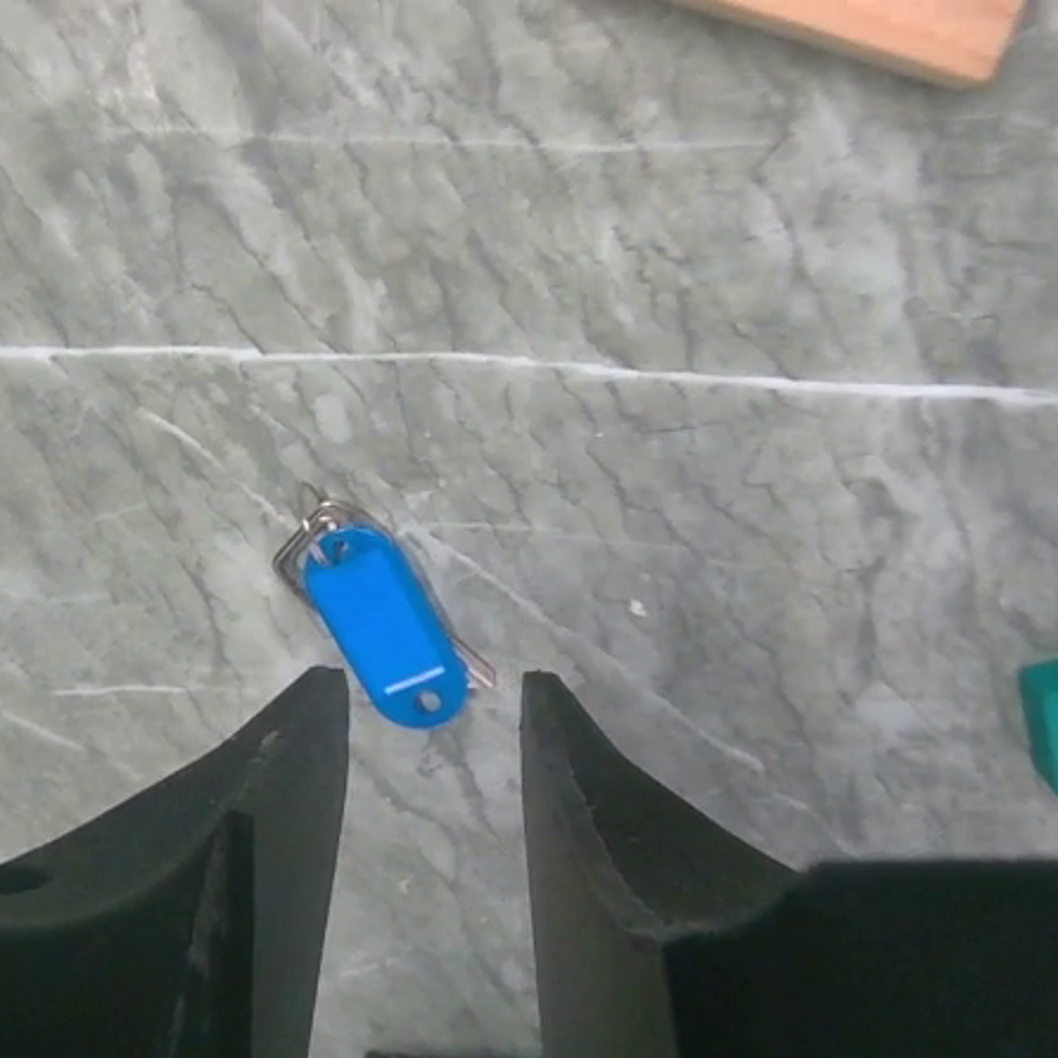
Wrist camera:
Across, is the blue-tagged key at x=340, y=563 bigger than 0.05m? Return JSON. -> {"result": false}
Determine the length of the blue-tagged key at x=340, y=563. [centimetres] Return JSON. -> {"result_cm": 5.4}
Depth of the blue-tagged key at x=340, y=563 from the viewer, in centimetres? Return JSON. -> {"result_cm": 21.3}
